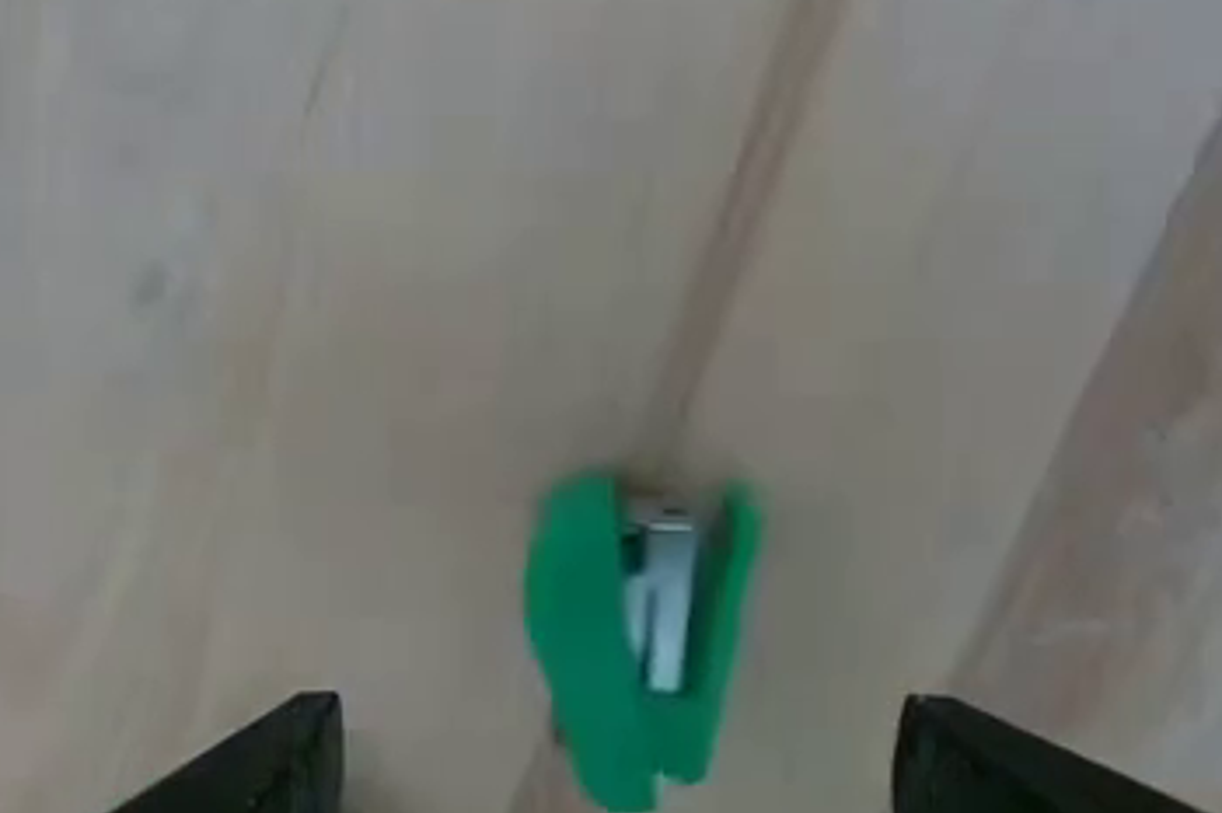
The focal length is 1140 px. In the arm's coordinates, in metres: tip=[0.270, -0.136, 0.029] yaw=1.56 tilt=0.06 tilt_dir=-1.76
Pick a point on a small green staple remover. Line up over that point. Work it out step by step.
Small green staple remover: pixel (640, 633)
Where the gripper would land: (604, 624)
Gap right in the picture ~ 0.005 m
Gap up in the picture ~ -0.001 m
Picture right, in the arm's axes = (cos(yaw), sin(yaw)) = (cos(1.56), sin(1.56)) = (0.011, 1.000)
Picture up, in the arm's axes = (-sin(yaw), cos(yaw)) = (-1.000, 0.011)
Move = gap right * picture right + gap up * picture up = 0.005 * (0.011, 1.000) + (-0.001) * (-1.000, 0.011) = (0.001, 0.005) m
Target = tip + move = (0.270, -0.136) + (0.001, 0.005) = (0.271, -0.131) m
Length of the move = sqrt(0.001**2 + 0.005**2) = 0.005 m
Lined up before the move (within 0.02 m)? 0.005 < 0.02, so yes
